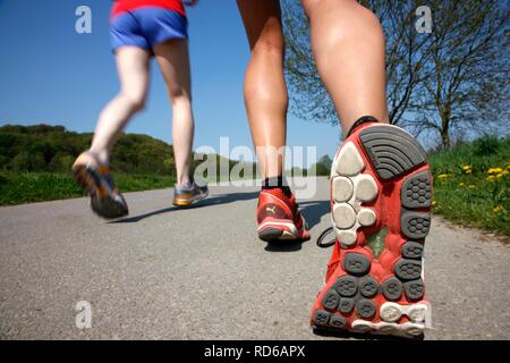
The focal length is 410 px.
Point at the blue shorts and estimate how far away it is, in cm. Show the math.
Location: (146, 27)
Edges: (110, 32), (187, 23)
Size in the image = sqrt((187 - 110)^2 + (32 - 23)^2) = 78 px
Actual size: about 36.0 cm
Depth = focal length * actual size / size in the image = 410 * 36.0 / 78 = 189.2 cm
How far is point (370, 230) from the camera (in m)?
0.942
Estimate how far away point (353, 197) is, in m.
0.947
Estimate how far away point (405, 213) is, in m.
0.925
